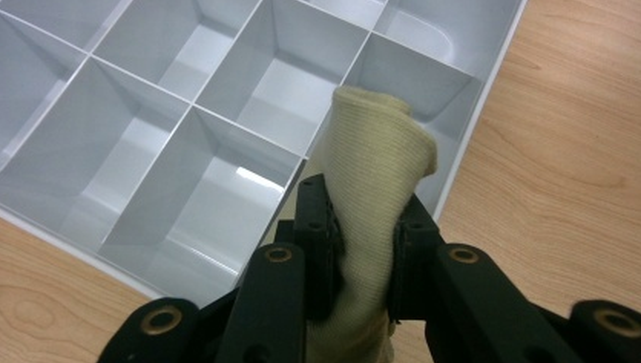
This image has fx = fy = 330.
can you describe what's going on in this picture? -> a black gripper is holding a folded or rolled beige cloth over a light-coloured plastic tray with lots of compartments. the tray sits on a wood-grain surface, and the compartments in view look empty.
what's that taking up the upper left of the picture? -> a divided plastic tray
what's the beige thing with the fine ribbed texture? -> it's a piece of soft fabric, folded or rolled up.
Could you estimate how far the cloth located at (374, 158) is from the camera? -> approximately 3.1 inches
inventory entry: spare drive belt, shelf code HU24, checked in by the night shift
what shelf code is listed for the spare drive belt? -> HU24
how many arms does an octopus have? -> an octopus has eight arms.
